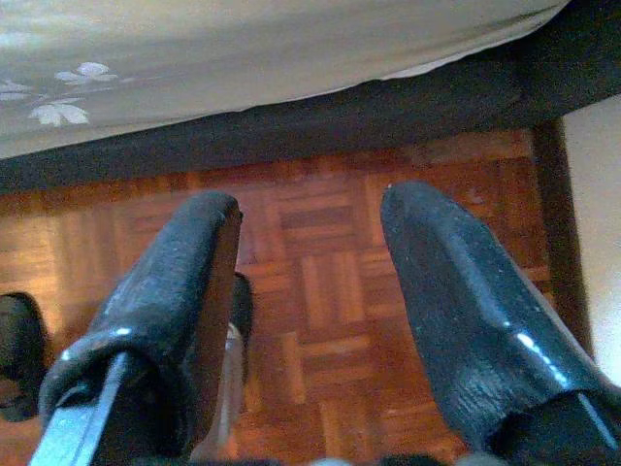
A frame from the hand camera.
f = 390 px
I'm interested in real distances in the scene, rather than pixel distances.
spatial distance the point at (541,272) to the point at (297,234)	44.9 cm.
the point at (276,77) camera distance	33.3 cm.
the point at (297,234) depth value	68.1 cm.
